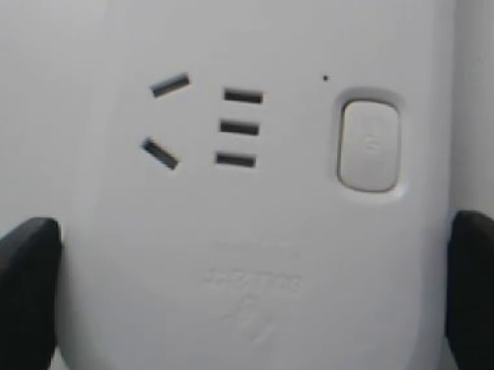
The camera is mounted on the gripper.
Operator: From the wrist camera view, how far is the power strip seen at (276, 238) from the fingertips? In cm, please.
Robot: 1.1 centimetres.
